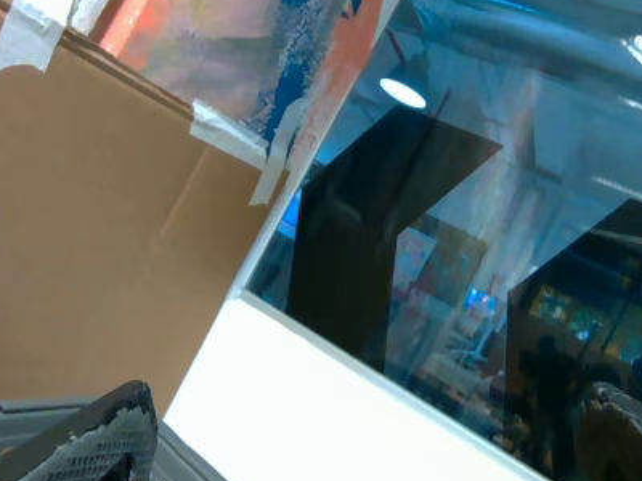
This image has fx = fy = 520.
depth of the point at <117, 97>: 0.586 m.
the point at <450, 109> z distance from camera: 0.870 m.
the point at <220, 178> depth value: 0.782 m.
